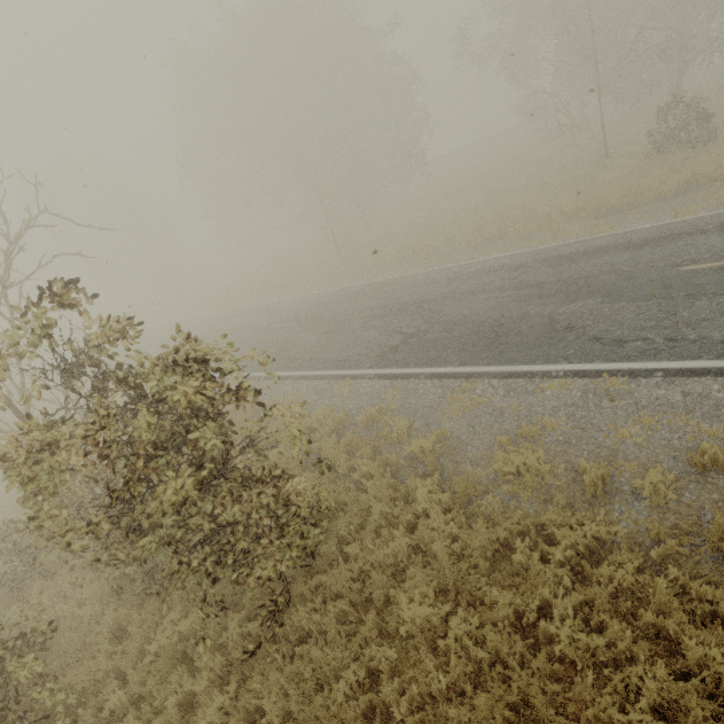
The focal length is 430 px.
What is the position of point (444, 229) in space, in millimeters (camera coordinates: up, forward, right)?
(6480, 21256, 4052)

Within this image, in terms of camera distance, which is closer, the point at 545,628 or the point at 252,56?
the point at 545,628

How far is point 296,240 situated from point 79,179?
29748 millimetres

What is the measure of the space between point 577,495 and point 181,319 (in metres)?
31.3

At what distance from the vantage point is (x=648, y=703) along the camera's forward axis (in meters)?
4.15

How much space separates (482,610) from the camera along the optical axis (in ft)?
18.1

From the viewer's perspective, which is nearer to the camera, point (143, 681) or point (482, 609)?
point (482, 609)

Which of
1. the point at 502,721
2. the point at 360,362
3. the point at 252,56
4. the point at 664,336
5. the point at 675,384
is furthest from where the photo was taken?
the point at 252,56

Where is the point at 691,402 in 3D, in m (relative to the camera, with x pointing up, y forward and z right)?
(-0.66, 7.10, 5.38)

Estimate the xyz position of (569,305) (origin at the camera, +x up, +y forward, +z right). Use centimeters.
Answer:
(137, 1068, 510)

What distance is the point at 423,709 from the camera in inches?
198

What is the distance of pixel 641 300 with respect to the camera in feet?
31.6

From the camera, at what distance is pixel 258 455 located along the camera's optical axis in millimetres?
7299

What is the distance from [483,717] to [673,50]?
33.9 m

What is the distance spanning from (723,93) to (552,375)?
2238 centimetres

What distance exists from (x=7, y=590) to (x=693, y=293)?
16.4m

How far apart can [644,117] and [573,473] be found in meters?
27.4

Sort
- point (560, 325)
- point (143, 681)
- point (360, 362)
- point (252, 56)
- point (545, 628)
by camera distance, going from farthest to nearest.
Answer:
1. point (252, 56)
2. point (360, 362)
3. point (560, 325)
4. point (143, 681)
5. point (545, 628)

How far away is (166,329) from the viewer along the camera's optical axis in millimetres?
29759

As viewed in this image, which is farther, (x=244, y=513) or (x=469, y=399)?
(x=469, y=399)

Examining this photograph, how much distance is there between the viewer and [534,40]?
31.0m
